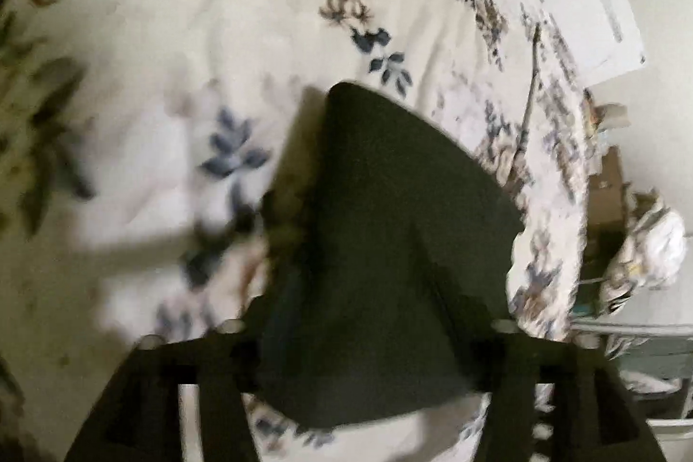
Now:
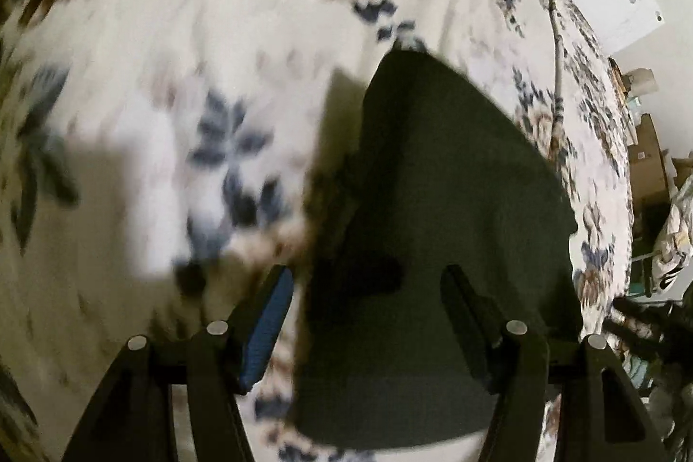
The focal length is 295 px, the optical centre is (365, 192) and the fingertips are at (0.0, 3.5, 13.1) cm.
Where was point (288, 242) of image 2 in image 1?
[278, 247]
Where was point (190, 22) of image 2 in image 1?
[205, 33]
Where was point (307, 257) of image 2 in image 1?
[292, 260]
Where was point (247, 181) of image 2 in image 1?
[249, 192]
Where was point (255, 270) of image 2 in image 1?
[249, 270]
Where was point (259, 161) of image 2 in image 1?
[260, 176]
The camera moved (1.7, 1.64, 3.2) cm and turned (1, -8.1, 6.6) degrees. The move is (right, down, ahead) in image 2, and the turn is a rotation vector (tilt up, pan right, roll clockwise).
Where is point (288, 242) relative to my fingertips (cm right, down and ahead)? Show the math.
In image 1: (278, 247)
Lens distortion: small
With the camera's turn undone = (278, 247) rotated by (-1, 8.1, -6.6) degrees = (328, 258)
Disparity in x = 328 - 288 = 40 px
Pixels from centre = 328 - 365 = -37 px
Depth = (focal length * move right - pixels from centre * move ahead) / disparity = (295 * 1.7 - (-37) * 3.2) / 40 = (501.5 - (-118.4)) / 40 = 619.9 / 40 = 15.5 cm
Right of the camera: about -4.2 cm
Down from the camera: about 2.7 cm
Offset = (right, down, depth) - fingertips = (-4.2, 2.7, 15.5) - (0.0, 3.5, 13.1) = (-4.2, -0.8, 2.4) cm
Between the fingers? no
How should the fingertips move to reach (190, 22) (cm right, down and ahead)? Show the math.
In image 1: (205, 33)
Lens distortion: too large to triangulate
Depth by eye: about 14.3 cm
Right of the camera: about -11.4 cm
Down from the camera: about -11.0 cm
Offset = (right, down, depth) - fingertips = (-11.4, -11.0, 14.3) - (0.0, 3.5, 13.1) = (-11.4, -14.5, 1.2) cm
Between the fingers? no
